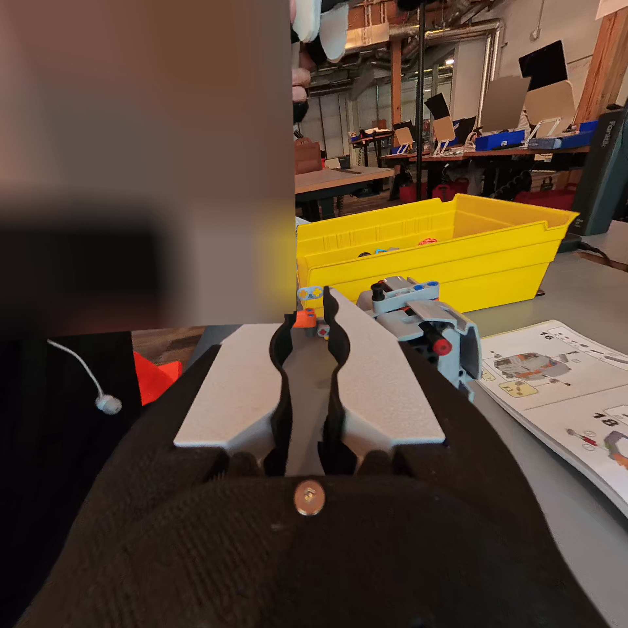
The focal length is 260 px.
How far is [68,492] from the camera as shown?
0.181 m

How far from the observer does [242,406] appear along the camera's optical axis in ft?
0.237

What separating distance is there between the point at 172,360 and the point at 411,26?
7.119 metres

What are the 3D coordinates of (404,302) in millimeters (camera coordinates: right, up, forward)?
(50, 6, 147)

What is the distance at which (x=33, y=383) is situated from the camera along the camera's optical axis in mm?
183

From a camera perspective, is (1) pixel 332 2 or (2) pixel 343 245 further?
(2) pixel 343 245

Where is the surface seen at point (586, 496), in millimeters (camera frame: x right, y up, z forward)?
(159, -106, 153)

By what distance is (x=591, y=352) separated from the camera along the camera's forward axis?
0.778 ft

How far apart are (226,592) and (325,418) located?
19.7cm

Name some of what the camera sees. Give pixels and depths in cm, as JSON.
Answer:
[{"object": "grey brick-built model", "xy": [431, 326], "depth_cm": 13.4}, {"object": "open instruction booklet", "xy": [560, 384], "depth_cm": 21.1}, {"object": "long yellow bin", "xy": [425, 268], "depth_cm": 28.2}]

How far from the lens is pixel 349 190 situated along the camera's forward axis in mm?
1469

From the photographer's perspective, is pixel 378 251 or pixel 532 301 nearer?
pixel 532 301

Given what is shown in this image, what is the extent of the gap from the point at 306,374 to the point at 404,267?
155mm

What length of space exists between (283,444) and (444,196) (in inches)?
155.83

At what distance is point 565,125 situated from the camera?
181.3cm

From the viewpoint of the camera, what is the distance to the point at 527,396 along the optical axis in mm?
206

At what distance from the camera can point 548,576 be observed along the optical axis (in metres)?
0.044

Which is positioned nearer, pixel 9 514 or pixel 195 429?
pixel 195 429
